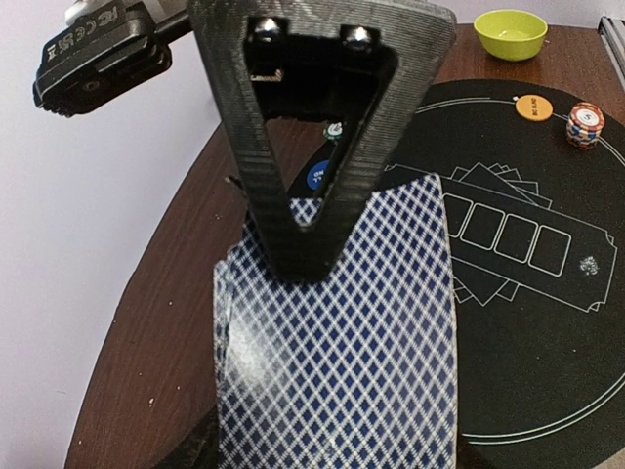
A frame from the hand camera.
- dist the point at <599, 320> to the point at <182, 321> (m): 0.46
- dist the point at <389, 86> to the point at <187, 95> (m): 0.60
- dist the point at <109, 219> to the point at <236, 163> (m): 0.50
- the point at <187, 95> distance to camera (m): 0.54
